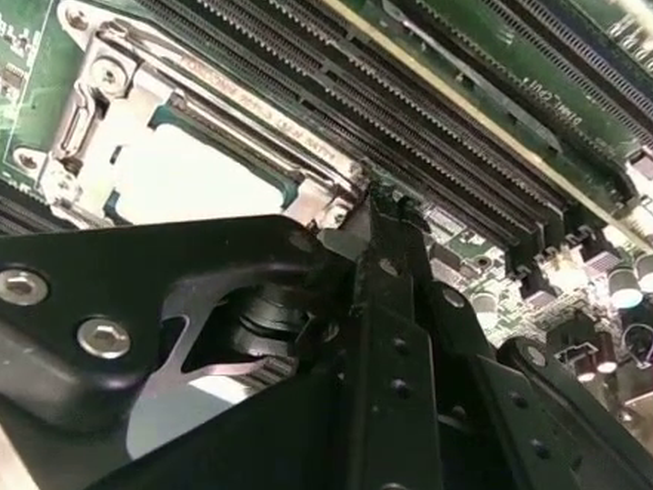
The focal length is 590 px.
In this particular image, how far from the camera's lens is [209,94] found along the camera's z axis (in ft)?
0.483

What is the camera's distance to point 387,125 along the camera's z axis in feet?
0.473

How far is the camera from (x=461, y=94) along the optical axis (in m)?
0.134

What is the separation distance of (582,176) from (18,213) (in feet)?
0.550

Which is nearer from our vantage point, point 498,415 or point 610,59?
point 498,415

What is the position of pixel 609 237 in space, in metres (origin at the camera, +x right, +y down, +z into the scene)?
(0.069, -0.002, 0.141)

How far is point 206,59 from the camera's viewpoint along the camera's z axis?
0.143 meters

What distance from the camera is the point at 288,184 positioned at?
6.31 inches

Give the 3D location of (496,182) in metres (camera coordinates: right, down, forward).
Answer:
(0.043, -0.016, 0.148)

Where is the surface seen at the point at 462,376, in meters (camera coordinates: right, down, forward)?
(0.023, 0.022, 0.097)

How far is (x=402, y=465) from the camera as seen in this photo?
0.222 ft

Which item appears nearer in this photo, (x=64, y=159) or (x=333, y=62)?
(x=333, y=62)

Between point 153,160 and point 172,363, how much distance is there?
0.081 metres

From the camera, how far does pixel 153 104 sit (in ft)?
0.485

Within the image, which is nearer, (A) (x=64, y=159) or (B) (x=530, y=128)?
(B) (x=530, y=128)

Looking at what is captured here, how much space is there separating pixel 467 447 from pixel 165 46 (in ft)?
0.367

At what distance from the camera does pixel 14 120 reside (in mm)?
169

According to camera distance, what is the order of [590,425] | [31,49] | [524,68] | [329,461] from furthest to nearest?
[31,49] > [524,68] > [590,425] > [329,461]

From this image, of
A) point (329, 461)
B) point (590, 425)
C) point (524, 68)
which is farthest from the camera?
point (524, 68)

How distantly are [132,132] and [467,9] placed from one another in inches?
3.48

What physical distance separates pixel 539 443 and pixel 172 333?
57 millimetres

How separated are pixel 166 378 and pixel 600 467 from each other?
0.071 metres

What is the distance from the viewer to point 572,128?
138 mm
